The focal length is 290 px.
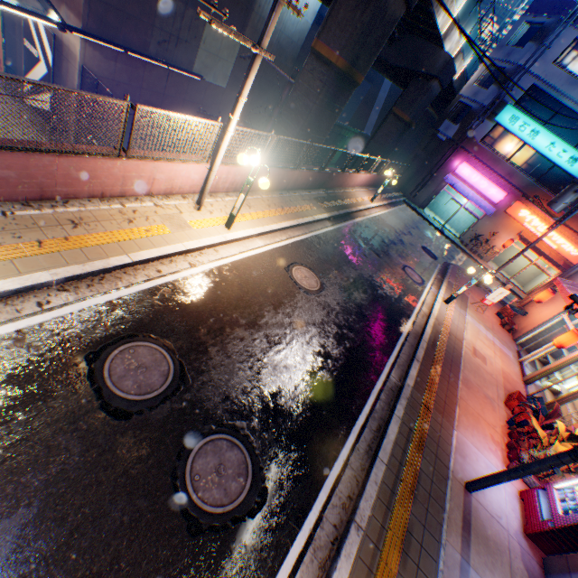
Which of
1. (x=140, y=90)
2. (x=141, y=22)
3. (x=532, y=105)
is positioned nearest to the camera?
(x=141, y=22)

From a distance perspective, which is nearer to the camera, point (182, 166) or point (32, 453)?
point (32, 453)

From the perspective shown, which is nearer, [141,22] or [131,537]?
[131,537]

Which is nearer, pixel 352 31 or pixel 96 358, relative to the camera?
pixel 96 358

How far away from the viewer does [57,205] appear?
5902 mm

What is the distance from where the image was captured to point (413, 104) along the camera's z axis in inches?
868

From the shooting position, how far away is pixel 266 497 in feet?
14.8

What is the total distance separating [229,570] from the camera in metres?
3.71

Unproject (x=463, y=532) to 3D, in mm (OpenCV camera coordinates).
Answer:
(3432, 4780, 5676)

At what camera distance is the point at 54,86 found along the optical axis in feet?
15.0

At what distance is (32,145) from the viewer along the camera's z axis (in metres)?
4.95

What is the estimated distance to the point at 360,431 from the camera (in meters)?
6.32

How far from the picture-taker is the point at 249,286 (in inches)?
301

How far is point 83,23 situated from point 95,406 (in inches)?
674

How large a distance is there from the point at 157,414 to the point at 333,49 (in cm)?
1408

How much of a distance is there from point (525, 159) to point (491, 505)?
2715 centimetres

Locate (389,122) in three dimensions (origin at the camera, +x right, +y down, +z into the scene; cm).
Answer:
(812, -1344, 2331)

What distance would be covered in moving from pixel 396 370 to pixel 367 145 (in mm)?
22947

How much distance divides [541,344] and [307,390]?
15104 mm

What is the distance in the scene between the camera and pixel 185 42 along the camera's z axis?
16312 millimetres

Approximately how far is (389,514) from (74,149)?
8.85 metres

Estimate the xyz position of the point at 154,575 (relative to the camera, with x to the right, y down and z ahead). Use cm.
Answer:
(-155, 332, 335)

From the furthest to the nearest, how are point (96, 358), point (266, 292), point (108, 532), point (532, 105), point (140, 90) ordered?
point (532, 105)
point (140, 90)
point (266, 292)
point (96, 358)
point (108, 532)
